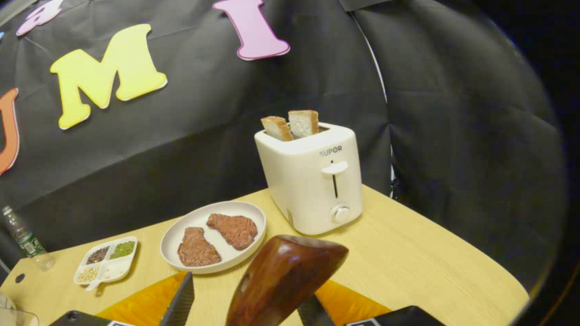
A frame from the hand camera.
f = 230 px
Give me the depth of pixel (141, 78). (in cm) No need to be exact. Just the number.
46
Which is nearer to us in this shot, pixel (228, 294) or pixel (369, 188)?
pixel (228, 294)
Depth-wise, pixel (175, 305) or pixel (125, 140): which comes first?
pixel (175, 305)
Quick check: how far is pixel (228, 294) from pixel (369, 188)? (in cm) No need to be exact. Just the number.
34
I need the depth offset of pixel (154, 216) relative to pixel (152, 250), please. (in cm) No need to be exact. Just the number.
18
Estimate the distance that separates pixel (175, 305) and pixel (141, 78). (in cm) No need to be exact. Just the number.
61
